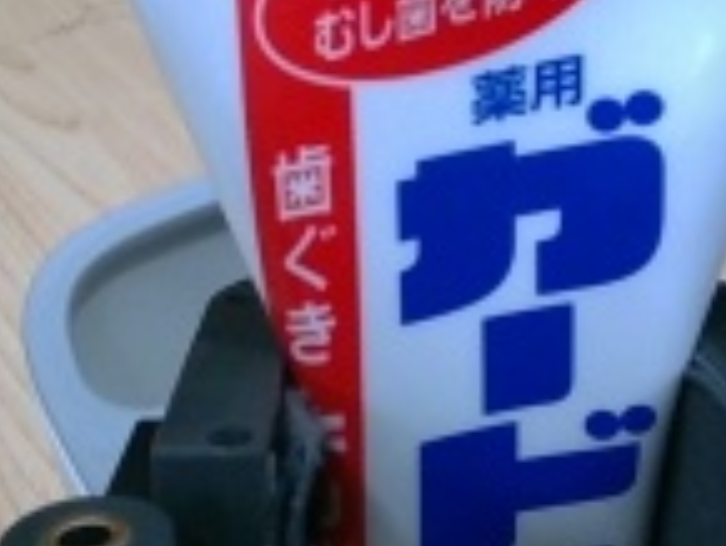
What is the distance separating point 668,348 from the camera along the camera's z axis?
8.1 centimetres

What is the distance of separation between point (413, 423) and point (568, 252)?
0.056ft

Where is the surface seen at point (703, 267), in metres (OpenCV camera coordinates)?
(0.025, 0.000, 0.079)

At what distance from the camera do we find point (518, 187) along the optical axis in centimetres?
7.1

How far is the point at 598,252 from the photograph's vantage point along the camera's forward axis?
0.075 metres

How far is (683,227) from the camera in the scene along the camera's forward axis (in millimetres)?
75

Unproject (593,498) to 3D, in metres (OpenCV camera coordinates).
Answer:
(0.018, 0.018, 0.085)

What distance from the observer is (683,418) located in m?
0.084

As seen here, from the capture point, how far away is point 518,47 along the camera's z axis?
6.6 centimetres

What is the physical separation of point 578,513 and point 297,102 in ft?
0.133

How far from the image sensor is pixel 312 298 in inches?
2.97

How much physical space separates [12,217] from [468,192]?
263 mm

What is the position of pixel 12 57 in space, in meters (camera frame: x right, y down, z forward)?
(-0.115, -0.071, 0.361)

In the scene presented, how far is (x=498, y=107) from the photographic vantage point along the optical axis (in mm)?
68

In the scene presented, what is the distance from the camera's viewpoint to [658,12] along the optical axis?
67 mm
